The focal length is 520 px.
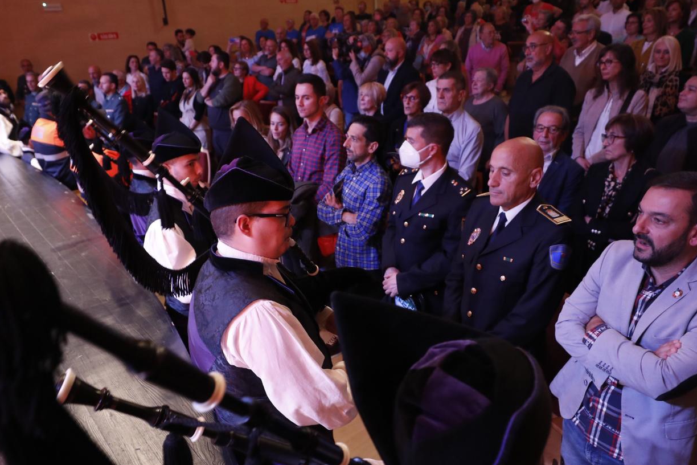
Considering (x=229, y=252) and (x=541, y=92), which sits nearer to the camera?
(x=229, y=252)

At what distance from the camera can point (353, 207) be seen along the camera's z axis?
3.52 meters

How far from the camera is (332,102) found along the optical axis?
21.3 ft

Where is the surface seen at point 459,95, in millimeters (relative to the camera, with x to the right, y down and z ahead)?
(853, -1052, 4015)

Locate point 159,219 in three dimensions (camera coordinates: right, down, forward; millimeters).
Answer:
(-1012, -66, 2765)

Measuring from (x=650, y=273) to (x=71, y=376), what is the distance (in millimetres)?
1826

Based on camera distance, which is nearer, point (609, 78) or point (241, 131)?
point (241, 131)

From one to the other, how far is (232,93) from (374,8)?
42.2ft

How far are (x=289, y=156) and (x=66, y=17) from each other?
1128 cm

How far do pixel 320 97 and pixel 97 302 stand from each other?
233cm

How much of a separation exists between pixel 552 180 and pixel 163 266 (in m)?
2.44

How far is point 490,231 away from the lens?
250 cm

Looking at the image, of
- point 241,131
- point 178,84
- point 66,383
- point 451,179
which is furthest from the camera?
point 178,84

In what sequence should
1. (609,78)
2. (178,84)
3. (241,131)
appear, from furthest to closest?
(178,84) → (609,78) → (241,131)

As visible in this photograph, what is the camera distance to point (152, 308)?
12.3ft

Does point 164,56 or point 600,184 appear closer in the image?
point 600,184

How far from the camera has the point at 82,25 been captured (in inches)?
508

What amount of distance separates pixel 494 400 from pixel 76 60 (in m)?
14.7

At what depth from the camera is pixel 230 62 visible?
8.55 m

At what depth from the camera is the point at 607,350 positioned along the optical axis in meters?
1.73

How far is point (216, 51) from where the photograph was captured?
7.92m

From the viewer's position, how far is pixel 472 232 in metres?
2.64

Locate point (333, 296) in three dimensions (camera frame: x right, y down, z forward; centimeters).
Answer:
(-3, 12, 95)
